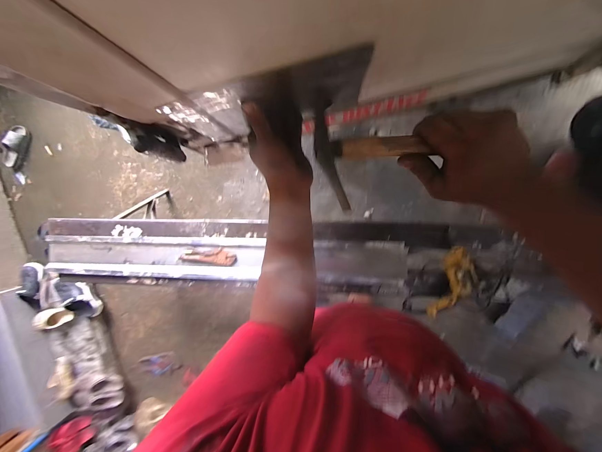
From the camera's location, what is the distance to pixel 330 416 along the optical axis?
0.230 m

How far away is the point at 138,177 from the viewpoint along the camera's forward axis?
149.4 cm

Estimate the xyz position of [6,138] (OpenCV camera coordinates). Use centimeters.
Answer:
(-172.9, -51.1, 152.5)

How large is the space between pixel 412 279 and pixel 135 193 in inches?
59.62

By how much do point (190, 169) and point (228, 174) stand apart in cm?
21.0

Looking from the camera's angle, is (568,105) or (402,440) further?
(568,105)

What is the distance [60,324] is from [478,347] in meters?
2.308

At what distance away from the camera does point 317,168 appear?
4.523 feet

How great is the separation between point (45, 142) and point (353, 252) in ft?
6.195

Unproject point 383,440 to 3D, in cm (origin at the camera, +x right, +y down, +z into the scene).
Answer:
(7.0, 18.3, 22.1)

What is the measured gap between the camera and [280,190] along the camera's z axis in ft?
1.308

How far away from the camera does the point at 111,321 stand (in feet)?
4.958

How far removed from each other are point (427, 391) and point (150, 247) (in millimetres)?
1016

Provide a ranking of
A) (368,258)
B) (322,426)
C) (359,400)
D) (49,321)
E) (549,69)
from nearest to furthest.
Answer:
1. (322,426)
2. (359,400)
3. (549,69)
4. (368,258)
5. (49,321)

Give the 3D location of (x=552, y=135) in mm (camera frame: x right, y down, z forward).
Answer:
(1237, -446, 1276)

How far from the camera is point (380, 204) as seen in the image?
139.5 cm

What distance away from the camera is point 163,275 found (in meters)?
0.995

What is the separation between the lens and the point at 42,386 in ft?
4.568

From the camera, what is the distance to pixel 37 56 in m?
0.198

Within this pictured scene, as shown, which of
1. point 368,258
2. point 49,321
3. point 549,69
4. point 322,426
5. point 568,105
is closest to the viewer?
point 322,426

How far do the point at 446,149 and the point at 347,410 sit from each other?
0.283 m

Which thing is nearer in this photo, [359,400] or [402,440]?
[402,440]

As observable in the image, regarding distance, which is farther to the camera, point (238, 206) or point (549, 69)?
point (238, 206)
